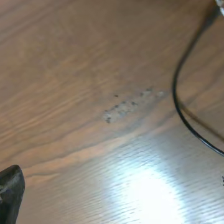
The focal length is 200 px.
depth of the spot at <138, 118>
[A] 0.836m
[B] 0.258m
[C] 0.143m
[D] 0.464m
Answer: B
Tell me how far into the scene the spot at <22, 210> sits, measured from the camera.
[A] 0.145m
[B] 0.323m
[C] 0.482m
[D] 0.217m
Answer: B
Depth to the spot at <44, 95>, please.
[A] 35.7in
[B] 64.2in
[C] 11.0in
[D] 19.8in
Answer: C
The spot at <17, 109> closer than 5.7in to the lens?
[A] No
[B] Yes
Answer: A
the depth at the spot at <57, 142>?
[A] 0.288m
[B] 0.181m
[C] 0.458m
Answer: A
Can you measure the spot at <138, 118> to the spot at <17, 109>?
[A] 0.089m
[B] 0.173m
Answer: B
